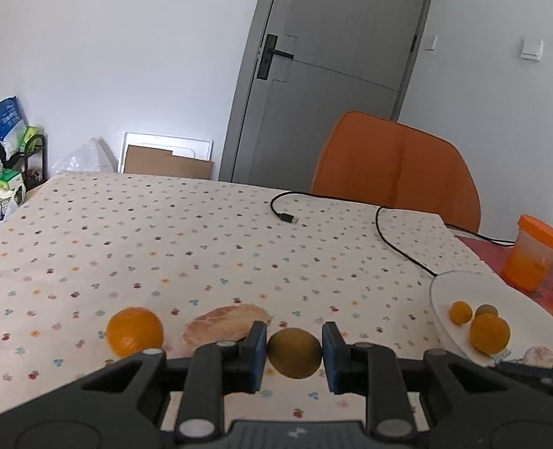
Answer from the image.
Work out how far the point at (x=24, y=104) is from the point at (x=155, y=12). (in meters) Digits only.

0.85

Is the point at (x=206, y=426) in excess of 0.1 m from the lens? (Y/N)

N

Does the camera see the point at (x=473, y=95) from a shorter distance than the point at (x=155, y=12)? (Y/N)

Y

the point at (x=109, y=294) further from lens than the point at (x=24, y=104)
(Y/N)

N

how far away is the point at (x=259, y=83) from the camera in this shot
(in meters) Digits only.

1.56

Taking depth into account, what's the distance between the point at (x=78, y=27) and the point at (x=473, y=95), in meters? Digits only.

1.86

I want to know how far the point at (x=78, y=27) is from the camera. (in meters) Digits only.

1.27

